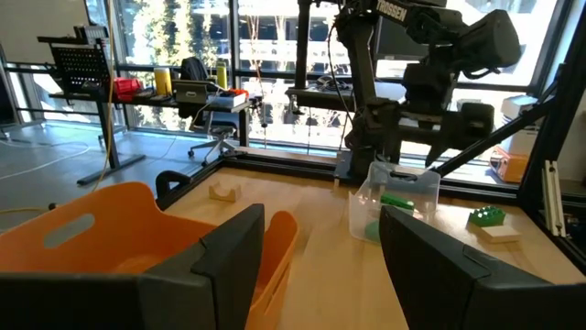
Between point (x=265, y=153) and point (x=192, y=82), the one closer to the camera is point (x=265, y=153).
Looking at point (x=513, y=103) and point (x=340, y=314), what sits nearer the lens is point (x=340, y=314).
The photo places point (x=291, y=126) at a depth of 338 cm.
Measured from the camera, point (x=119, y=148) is 343 cm away.
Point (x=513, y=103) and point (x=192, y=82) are 297 cm apart.
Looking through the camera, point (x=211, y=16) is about 324 cm away.
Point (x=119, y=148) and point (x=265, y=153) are 325 cm apart.
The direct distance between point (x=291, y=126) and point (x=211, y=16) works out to 150 cm.
